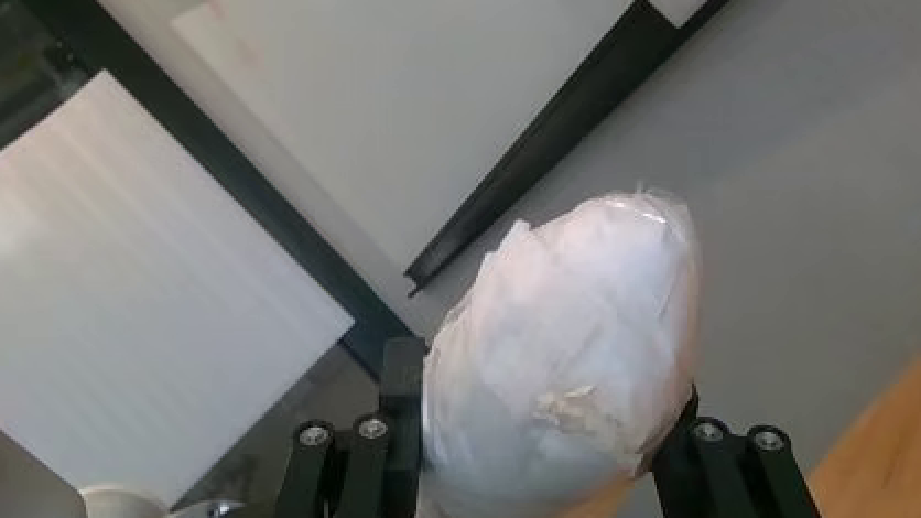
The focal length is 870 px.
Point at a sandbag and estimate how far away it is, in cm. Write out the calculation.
Location: (578, 333)
Opposite edges: (423, 362), (696, 379)
Size in pixels = sqrt((696 - 423)**2 + (379 - 362)**2) = 274 px
Real size ~ 4.6 cm
Distance from the camera = focal length * real size / size in pixels = 870 * 4.6 / 274 = 14.6 cm
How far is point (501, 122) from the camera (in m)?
1.106
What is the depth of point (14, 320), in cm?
215.2
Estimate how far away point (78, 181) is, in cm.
228.0
